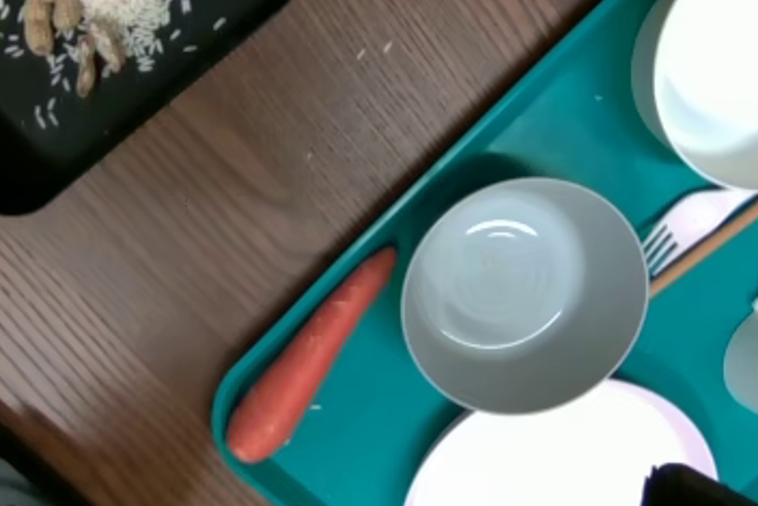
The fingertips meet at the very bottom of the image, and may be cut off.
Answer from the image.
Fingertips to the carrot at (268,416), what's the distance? Straight-line range from the fingertips to the carrot at (268,416): 27 centimetres.
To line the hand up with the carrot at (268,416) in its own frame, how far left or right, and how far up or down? To line the gripper up with the carrot at (268,416) in its own frame, it should move 2 centimetres to the left and 17 centimetres down.
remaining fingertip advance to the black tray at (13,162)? Looking down the gripper's axis, the fingertips are behind the black tray at (13,162) by 26 centimetres.
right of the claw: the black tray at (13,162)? No
